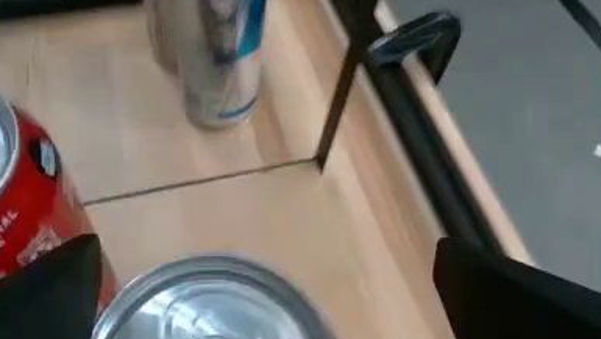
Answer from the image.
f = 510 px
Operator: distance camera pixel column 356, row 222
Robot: 31.5 centimetres
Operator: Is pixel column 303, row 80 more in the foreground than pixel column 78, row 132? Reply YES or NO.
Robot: NO
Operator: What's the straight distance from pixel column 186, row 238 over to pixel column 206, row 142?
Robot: 7.2 centimetres
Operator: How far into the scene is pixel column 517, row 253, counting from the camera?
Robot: 30.6 centimetres
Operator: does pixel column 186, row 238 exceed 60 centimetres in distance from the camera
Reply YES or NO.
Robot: NO
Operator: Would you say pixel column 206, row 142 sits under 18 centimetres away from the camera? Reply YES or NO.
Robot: NO
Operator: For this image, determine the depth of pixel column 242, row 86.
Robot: 31.5 centimetres
